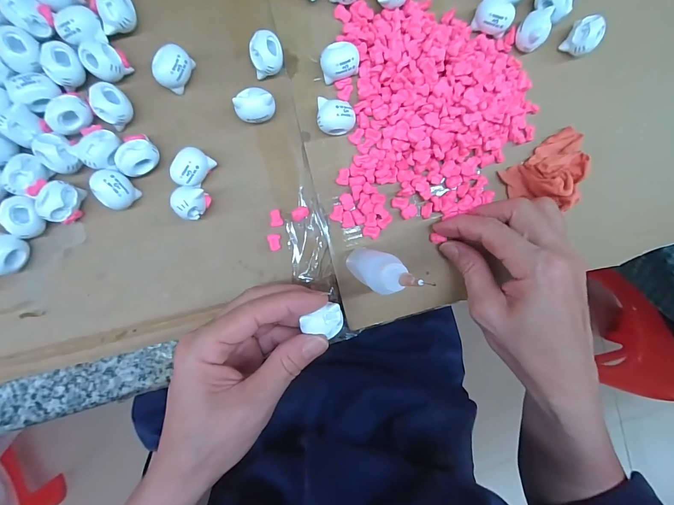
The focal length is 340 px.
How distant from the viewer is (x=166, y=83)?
21.9 cm

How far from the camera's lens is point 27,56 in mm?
203

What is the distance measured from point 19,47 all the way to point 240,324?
213 mm

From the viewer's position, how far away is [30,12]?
0.204 metres

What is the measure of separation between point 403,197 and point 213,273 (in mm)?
144

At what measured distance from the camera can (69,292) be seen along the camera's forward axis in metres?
0.228

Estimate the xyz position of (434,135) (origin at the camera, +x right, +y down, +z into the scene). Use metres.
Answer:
(0.068, -0.081, 0.233)

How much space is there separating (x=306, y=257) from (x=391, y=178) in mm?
82

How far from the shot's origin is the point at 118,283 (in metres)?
0.231

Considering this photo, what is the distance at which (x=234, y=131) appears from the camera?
23.6 cm

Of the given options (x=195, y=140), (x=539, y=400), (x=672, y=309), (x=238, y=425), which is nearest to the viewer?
(x=238, y=425)

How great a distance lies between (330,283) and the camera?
0.245m

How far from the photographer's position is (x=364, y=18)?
23.5 cm

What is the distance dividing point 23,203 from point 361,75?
23.2 cm

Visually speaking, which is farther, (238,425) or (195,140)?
(195,140)

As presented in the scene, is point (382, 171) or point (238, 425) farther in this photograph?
point (382, 171)

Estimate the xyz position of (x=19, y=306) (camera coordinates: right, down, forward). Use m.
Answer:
(-0.209, 0.036, 0.223)

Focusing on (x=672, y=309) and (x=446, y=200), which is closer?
(x=446, y=200)

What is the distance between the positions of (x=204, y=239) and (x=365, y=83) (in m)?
0.156

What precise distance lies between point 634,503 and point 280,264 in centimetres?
30.5

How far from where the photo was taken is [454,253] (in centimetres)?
23.9

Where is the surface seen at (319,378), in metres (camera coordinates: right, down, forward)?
(-0.019, 0.138, 0.369)

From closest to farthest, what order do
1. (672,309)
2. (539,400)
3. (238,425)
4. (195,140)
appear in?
(238,425), (539,400), (195,140), (672,309)
